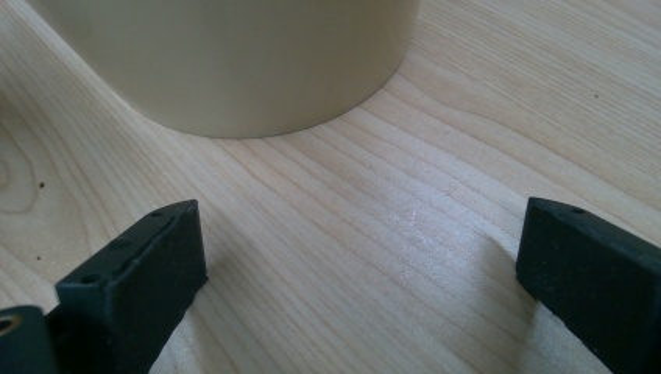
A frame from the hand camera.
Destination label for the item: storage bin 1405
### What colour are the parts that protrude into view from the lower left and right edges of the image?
Black

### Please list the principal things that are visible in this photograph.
Rounded object, wood-grain surface, two gripper fingers

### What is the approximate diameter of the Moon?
The Moon is approximately 3,474 kilometres in diameter.

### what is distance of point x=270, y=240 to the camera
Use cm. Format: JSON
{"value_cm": 10.1}

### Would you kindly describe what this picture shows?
The picture shows a smooth, beige, rounded object standing on a light wood-grain surface, with two dark gripper fingers at the lower left and right.

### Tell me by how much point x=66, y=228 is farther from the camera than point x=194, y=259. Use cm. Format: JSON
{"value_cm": 2.7}

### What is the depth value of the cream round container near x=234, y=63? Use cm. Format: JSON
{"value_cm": 8.6}

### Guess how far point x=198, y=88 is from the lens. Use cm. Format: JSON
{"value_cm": 9.4}

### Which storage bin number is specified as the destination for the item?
1405

